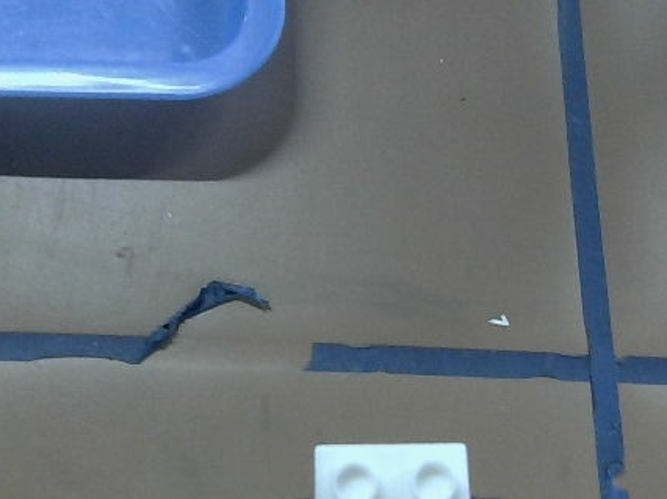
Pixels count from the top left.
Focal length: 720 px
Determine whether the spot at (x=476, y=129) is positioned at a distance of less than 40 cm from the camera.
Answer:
Yes
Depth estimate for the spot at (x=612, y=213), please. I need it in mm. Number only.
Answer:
277
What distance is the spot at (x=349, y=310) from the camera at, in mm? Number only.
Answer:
258
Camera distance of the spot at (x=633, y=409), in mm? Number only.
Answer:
252
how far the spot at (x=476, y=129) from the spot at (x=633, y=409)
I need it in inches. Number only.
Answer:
4.7
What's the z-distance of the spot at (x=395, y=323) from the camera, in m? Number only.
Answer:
0.258
